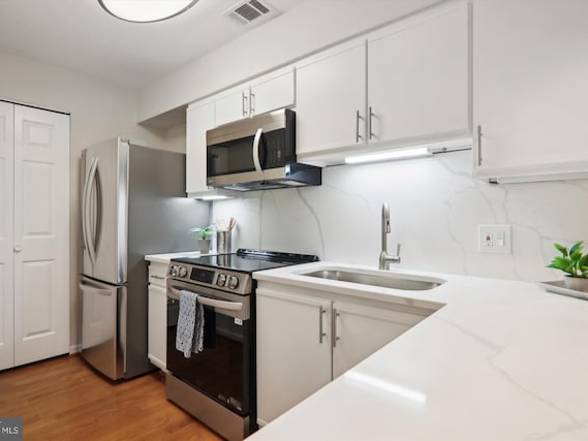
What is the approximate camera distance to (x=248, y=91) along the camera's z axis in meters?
2.28

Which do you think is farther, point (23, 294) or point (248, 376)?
point (23, 294)

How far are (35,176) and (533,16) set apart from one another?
135 inches

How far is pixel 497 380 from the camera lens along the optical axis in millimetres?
573

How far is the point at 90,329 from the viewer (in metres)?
2.67

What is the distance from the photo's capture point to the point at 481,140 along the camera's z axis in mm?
1426

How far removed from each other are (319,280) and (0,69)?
3.03m

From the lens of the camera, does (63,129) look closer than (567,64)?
No

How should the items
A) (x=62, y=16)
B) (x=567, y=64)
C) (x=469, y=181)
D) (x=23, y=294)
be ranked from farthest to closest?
(x=23, y=294), (x=62, y=16), (x=469, y=181), (x=567, y=64)

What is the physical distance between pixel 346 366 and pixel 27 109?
10.3 feet

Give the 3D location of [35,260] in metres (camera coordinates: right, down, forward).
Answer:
(-2.18, 0.34, 2.73)

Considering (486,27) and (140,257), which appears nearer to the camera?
(486,27)

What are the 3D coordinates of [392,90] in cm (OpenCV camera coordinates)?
(48, -64, 165)

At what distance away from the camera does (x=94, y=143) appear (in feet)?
10.2

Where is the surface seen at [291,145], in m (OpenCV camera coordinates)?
(-0.02, -0.46, 2.04)

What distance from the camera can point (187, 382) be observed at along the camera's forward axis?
2040 mm

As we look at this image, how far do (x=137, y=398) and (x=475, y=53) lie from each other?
9.01 ft

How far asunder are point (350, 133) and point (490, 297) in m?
1.01

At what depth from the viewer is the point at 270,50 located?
215 cm

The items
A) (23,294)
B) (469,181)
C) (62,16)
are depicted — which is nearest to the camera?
(469,181)

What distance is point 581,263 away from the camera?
127cm

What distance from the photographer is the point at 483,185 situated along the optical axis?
1.69m

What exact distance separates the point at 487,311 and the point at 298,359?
0.87 meters
